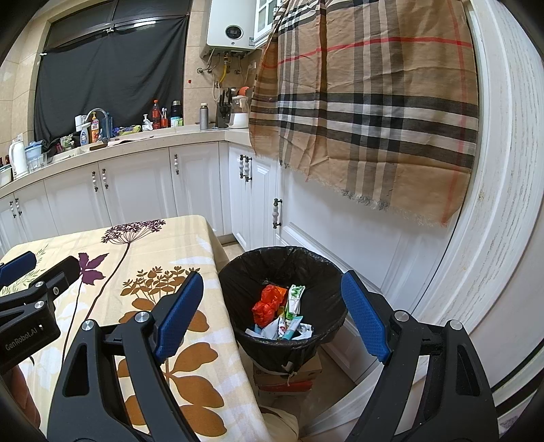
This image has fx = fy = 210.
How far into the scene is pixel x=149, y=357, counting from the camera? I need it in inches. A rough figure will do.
around 2in
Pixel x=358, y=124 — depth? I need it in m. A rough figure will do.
around 0.33m
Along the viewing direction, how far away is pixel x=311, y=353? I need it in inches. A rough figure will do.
around 13in
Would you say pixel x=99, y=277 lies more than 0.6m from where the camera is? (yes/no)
no
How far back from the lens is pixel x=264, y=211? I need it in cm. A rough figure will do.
around 90cm
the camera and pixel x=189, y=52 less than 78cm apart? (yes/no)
no
